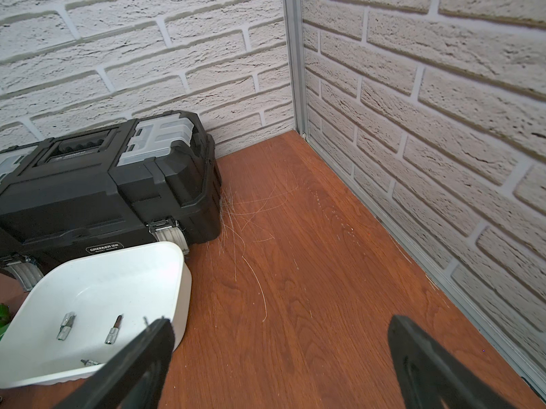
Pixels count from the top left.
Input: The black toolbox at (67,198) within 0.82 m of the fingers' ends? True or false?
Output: true
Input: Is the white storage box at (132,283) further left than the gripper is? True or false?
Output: true
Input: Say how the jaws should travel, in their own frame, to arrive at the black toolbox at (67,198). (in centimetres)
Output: 31.2 cm left / 5.6 cm down / 23.1 cm forward
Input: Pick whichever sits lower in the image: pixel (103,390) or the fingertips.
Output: pixel (103,390)
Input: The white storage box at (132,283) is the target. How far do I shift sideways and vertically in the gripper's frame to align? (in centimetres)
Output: 26.6 cm left / 21.2 cm down
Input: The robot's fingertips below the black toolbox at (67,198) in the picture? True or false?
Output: true
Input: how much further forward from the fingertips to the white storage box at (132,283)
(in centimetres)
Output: 23.6 cm
